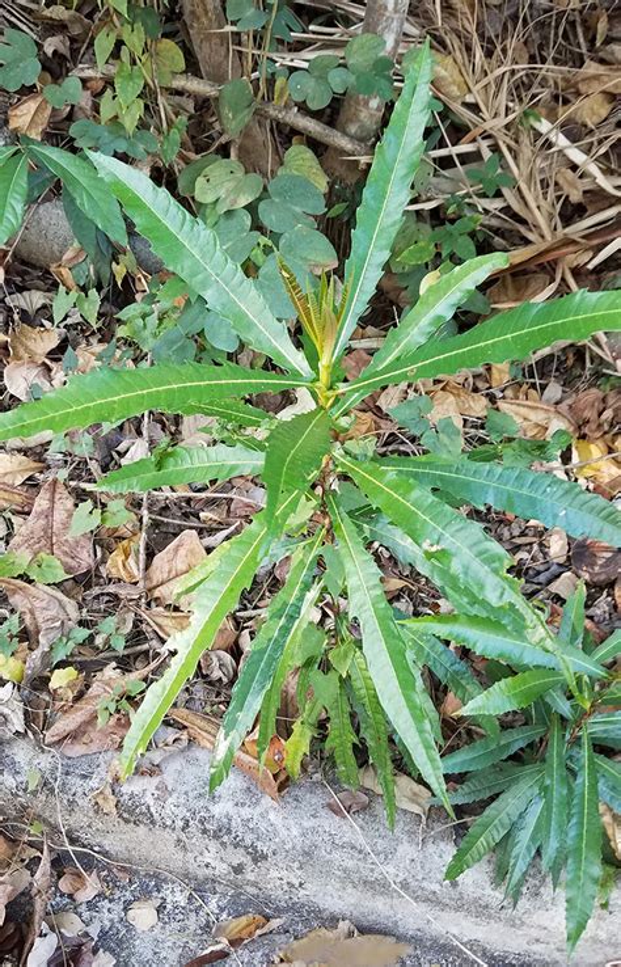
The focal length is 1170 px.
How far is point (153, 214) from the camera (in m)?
0.760
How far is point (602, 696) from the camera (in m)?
0.955
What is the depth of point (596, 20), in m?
1.200
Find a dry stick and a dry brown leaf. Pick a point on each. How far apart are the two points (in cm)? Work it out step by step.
Dry stick: pixel (261, 109), depth ≈ 117.2 cm
Dry brown leaf: pixel (54, 531), depth ≈ 113.9 cm
Difference across the image ≈ 46.8 cm
Depth difference = 117.2 − 113.9 = 3.3 cm
Total distance = √(difference across the image² + depth difference²) = √(46.8² + 3.3²) = 46.9 cm
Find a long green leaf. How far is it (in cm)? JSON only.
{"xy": [387, 194], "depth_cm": 79.7}
